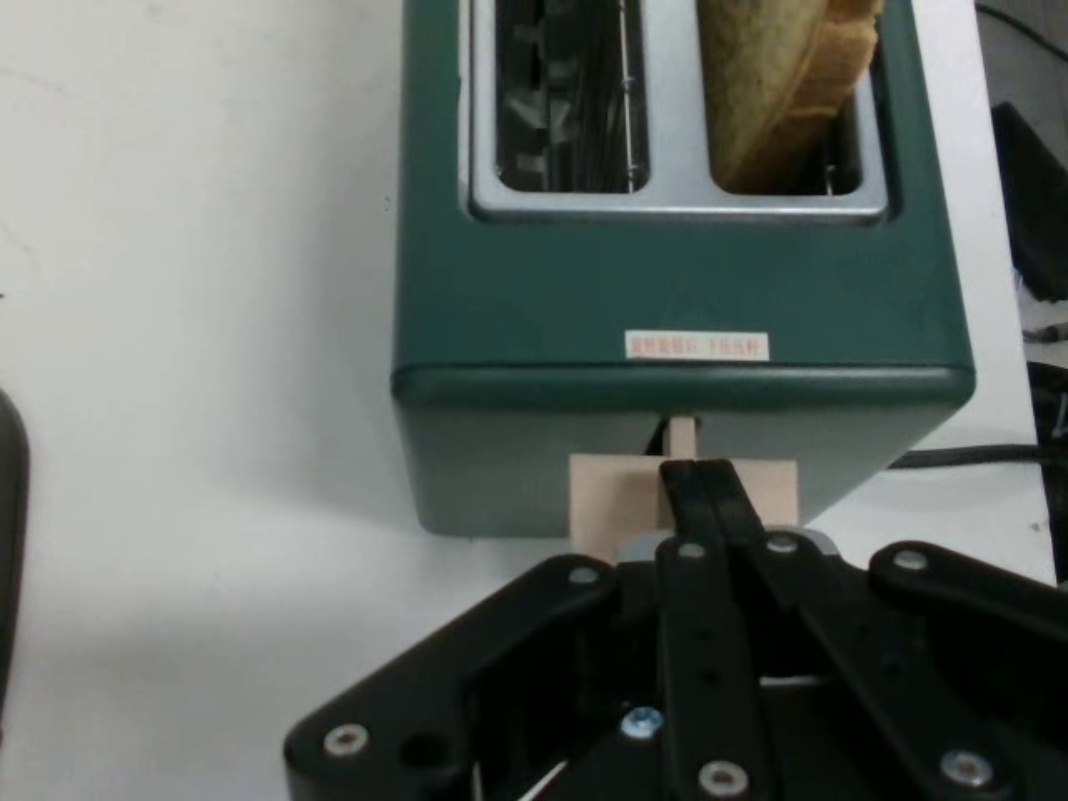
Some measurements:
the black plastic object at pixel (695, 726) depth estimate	4.0 inches.
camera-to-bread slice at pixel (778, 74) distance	9.4 inches.
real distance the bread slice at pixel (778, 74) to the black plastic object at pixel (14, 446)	10.7 inches.
